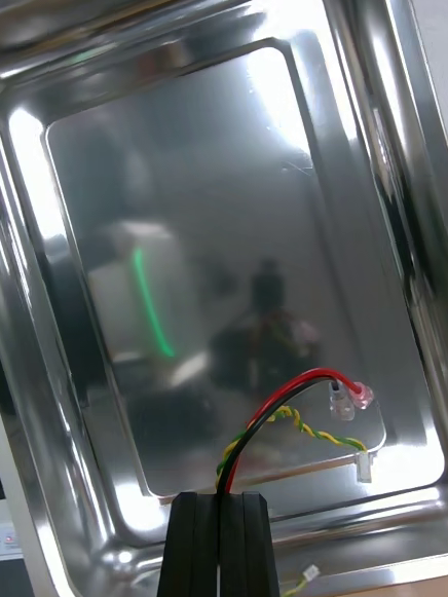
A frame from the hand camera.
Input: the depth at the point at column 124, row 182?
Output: 23.8 cm
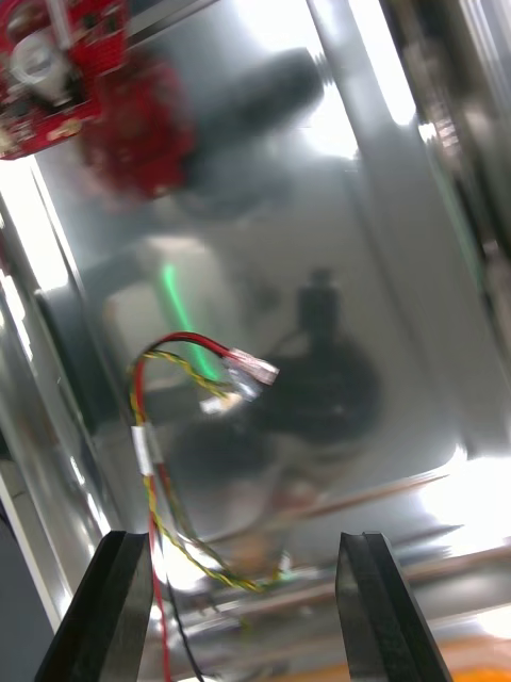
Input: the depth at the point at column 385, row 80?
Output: 17.9 cm
